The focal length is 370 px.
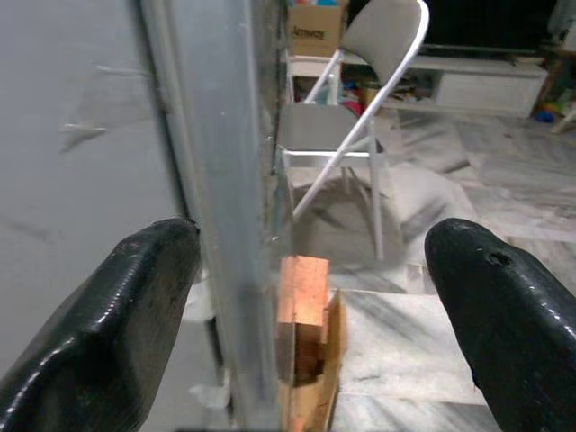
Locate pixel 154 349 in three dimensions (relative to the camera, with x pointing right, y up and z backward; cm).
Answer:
(-2.8, -2.7, -7.2)

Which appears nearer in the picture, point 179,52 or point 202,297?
point 179,52

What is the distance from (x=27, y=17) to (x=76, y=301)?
11.5 cm

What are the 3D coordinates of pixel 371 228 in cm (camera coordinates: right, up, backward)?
(27.7, -4.6, -130.5)

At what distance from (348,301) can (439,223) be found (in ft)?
3.223

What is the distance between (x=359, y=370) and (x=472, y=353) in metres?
0.886

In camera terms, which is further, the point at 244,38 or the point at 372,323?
the point at 372,323

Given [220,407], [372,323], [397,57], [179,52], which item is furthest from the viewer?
[372,323]

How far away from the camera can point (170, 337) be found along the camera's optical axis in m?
0.082

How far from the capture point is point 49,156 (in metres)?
0.158

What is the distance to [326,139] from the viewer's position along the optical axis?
3.268 ft

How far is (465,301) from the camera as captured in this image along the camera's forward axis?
8.1cm

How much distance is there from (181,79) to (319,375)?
0.840 m

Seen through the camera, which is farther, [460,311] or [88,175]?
[88,175]

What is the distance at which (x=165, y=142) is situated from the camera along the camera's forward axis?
15.7 centimetres

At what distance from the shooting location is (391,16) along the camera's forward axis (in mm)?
915

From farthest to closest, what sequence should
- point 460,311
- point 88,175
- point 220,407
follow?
point 220,407
point 88,175
point 460,311

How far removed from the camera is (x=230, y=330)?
228mm

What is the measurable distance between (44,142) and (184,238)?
106 mm

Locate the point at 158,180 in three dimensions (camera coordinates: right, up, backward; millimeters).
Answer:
(-61, 16, -167)

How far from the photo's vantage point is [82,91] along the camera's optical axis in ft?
0.461

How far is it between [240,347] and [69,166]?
0.149m

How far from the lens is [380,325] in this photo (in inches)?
38.77
